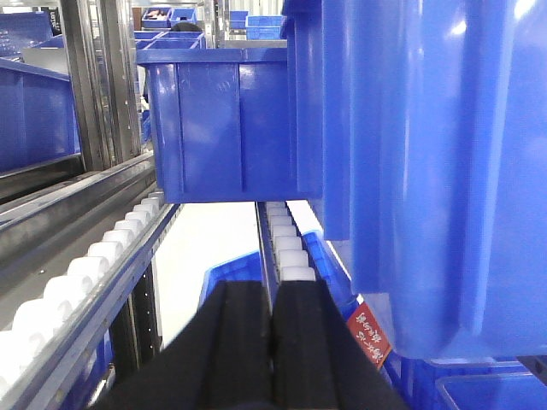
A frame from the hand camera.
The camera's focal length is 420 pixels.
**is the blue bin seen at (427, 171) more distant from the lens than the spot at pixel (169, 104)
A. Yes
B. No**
B.

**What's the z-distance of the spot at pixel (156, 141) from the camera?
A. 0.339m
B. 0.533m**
B.

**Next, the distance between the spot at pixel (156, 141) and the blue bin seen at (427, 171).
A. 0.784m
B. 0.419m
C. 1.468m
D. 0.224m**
B.

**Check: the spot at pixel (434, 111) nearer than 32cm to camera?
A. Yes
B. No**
A.

